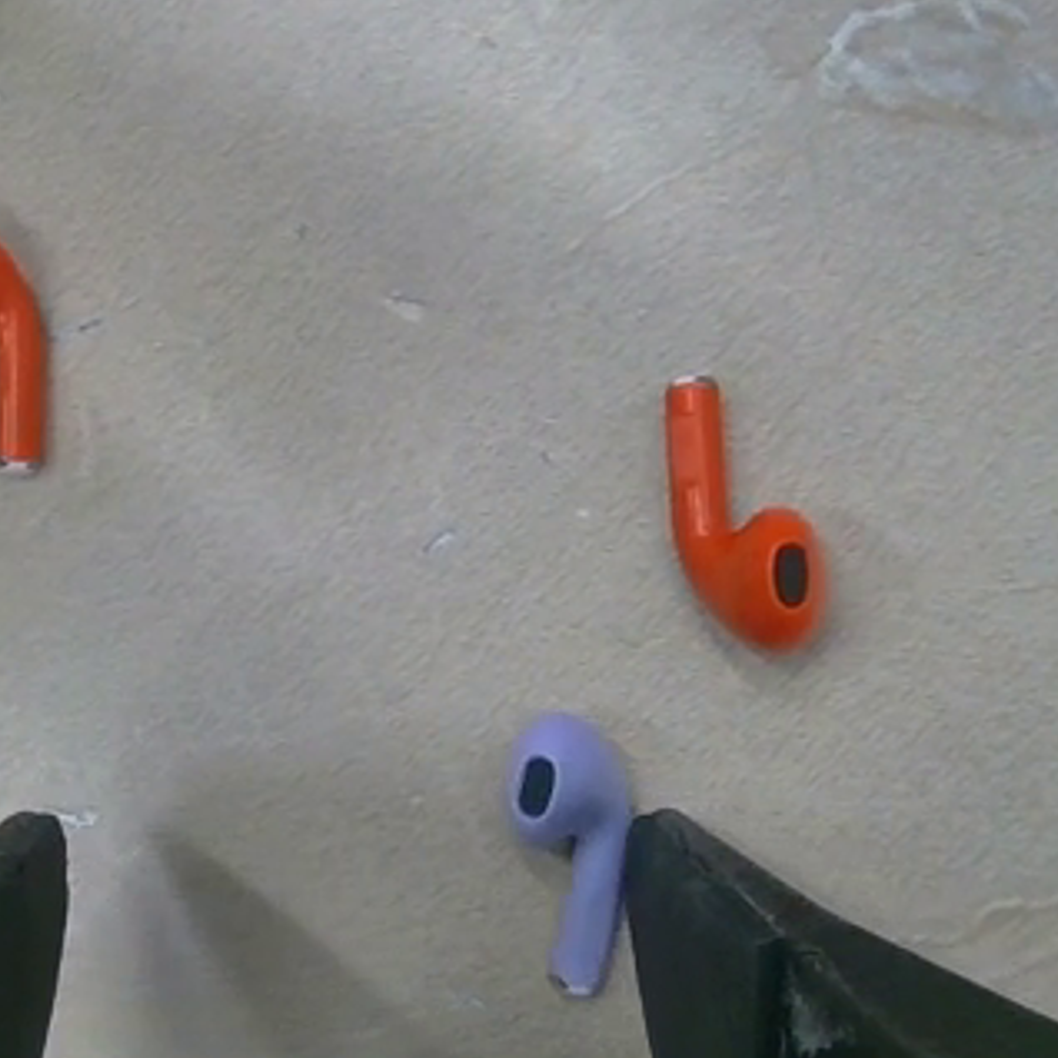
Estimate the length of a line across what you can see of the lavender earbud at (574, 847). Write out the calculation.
Physical span ≈ 3.3 cm
Edges: (559, 712), (591, 994)
Span in the image = sqrt((591 - 559)^2 + (994 - 712)^2) = 284 px
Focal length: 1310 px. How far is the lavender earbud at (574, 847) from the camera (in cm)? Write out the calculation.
Depth = focal length * physical span / span in the image = 1310 * 3.3 / 284 = 15.2 cm
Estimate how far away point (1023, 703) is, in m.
0.143
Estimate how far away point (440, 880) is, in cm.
15.9
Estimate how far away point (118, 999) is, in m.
0.169
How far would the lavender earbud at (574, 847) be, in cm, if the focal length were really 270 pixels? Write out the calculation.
Depth = focal length * physical span / span in the image = 270 * 3.3 / 284 = 3.1 cm
